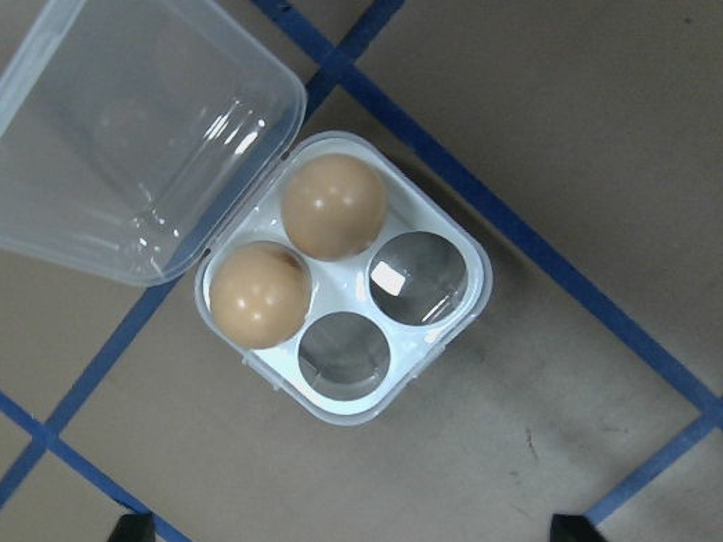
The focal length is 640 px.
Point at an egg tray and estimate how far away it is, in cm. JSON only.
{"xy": [365, 342], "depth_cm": 30.1}
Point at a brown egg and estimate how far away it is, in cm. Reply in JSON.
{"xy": [260, 288], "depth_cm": 24.7}
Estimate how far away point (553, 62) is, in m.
0.269
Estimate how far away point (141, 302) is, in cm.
32.0
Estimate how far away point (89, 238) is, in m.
0.310
